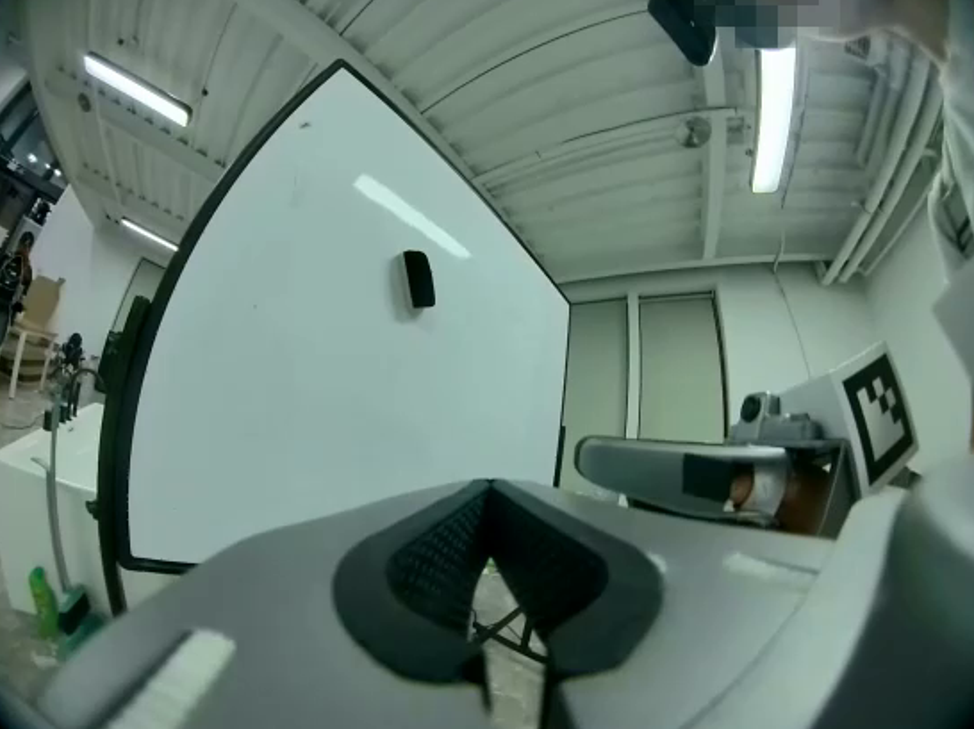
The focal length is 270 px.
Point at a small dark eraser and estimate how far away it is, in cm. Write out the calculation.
Location: (418, 278)
Endpoints: (415, 250), (424, 307)
Span in the image = sqrt((424 - 415)**2 + (307 - 250)**2) = 58 px
Real span ~ 10.0 cm
Depth = focal length * real span / span in the image = 270 * 10.0 / 58 = 46.6 cm
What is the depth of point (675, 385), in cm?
201.8
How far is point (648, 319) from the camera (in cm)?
229.4
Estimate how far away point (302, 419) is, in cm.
31.3
